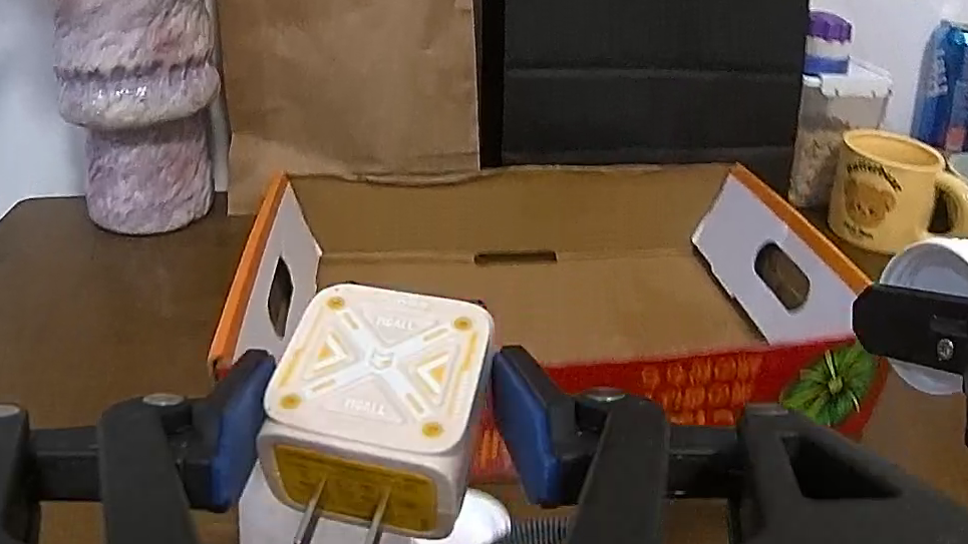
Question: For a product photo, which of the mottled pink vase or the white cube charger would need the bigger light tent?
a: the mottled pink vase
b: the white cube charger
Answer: a: the mottled pink vase

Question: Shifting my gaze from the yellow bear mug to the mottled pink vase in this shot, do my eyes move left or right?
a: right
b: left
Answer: b: left

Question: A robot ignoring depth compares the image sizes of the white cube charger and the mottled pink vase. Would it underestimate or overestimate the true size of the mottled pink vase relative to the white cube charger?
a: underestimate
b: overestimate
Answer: a: underestimate

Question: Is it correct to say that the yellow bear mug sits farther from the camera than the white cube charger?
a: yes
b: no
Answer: a: yes

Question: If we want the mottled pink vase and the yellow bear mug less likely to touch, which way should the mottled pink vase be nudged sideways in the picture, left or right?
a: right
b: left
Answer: b: left

